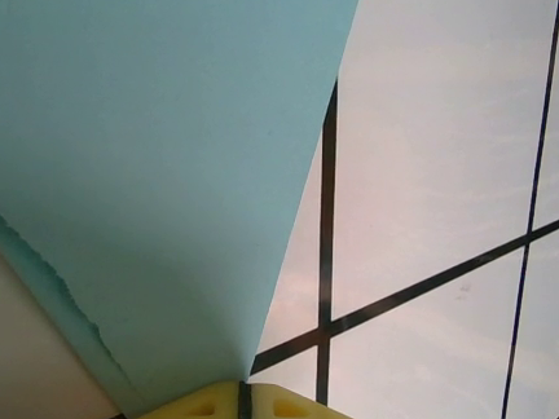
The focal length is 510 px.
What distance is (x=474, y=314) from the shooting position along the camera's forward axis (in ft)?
0.520

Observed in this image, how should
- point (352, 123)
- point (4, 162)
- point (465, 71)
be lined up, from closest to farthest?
point (4, 162), point (352, 123), point (465, 71)

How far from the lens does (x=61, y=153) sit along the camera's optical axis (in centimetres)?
6.4

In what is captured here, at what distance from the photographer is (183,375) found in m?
0.085

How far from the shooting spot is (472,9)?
4.97 inches

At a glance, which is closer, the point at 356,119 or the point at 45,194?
the point at 45,194

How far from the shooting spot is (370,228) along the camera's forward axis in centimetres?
11.4

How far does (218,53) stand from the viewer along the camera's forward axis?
0.257 ft

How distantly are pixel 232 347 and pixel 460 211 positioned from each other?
79 mm

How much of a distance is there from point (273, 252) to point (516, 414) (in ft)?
0.524

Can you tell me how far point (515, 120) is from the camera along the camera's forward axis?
153mm

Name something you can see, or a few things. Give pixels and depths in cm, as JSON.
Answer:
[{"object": "sheet", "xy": [123, 105], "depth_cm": 6.9}]

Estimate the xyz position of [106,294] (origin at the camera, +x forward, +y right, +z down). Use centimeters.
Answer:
(7.2, -2.5, 1.2)

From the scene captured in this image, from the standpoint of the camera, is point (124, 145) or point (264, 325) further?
point (264, 325)

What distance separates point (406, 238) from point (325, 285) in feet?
0.095

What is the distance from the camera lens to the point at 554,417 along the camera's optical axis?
23.7 cm

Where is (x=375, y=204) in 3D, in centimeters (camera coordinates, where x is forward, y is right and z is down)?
(11.4, 2.1, -0.1)

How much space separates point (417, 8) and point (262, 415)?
0.087 metres
